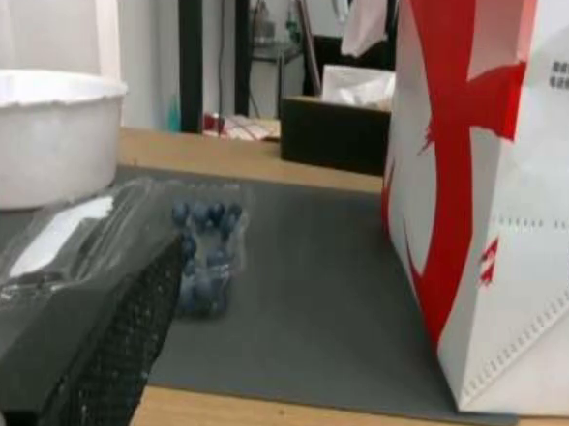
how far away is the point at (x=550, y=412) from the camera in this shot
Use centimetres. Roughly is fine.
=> Maybe 27 cm.
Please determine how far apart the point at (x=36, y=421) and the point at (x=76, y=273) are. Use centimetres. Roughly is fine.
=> Straight line: 32 cm.
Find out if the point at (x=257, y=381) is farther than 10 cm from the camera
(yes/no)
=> Yes
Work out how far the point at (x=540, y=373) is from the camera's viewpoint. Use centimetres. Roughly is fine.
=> Estimated at 27 cm.
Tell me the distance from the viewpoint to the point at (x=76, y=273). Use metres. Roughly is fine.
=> The point at (x=76, y=273) sits about 0.37 m away.
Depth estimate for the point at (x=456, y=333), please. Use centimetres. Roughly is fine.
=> Its depth is about 28 cm.
